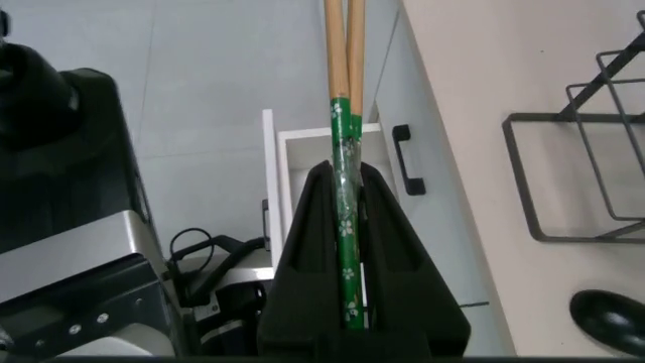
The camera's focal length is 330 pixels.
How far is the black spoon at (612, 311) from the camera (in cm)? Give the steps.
Actual size ≈ 3.2 cm
Endpoints: (602, 343), (618, 294)
Apparent size = √((618 − 602)² + (343 − 294)²) = 52 px
Distance = focal length × actual size ÷ apparent size = 330 × 3.2 ÷ 52 = 20.3 cm
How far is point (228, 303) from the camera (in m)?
0.759
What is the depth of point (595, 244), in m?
0.229
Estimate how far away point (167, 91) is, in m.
1.224
